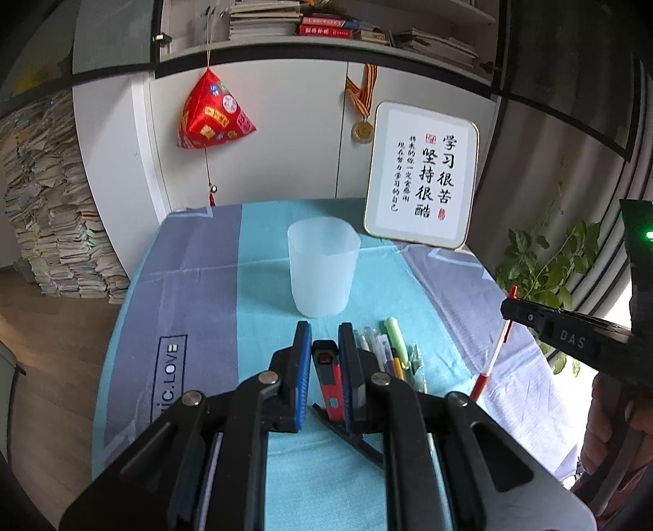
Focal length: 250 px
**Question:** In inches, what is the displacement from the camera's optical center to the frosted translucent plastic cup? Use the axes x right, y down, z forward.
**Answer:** (-0.2, 0.2, 9.4)

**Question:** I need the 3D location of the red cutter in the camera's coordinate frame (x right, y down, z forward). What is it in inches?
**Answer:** (0.0, 2.4, 5.0)

